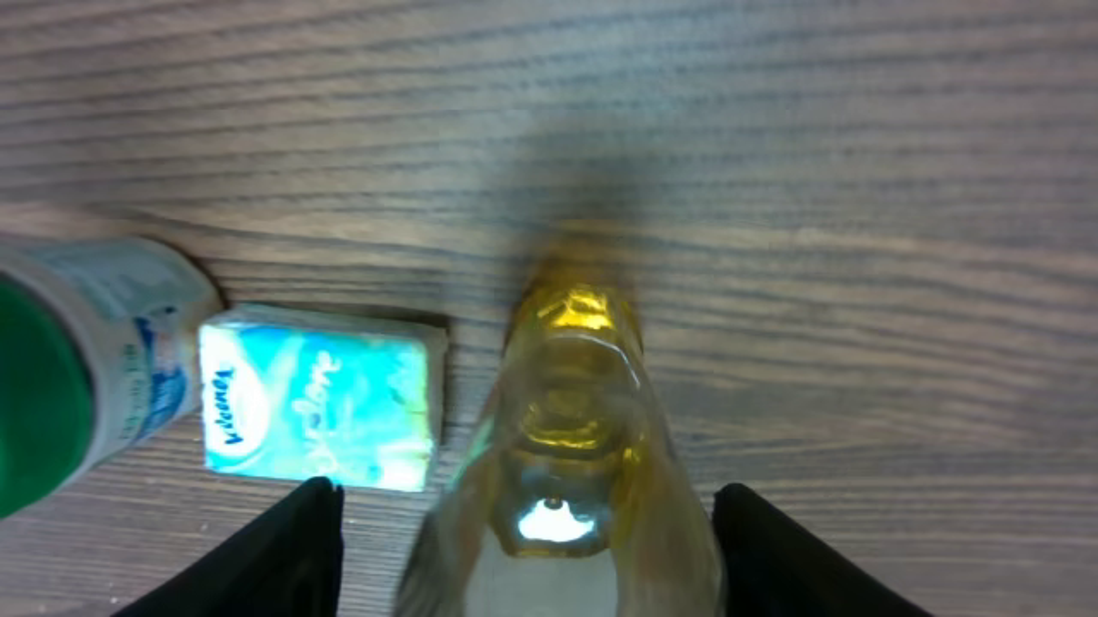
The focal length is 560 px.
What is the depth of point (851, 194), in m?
0.175
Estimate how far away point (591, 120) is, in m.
0.175
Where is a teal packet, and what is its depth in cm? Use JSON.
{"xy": [321, 383], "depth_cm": 16.9}
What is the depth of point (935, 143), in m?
0.170
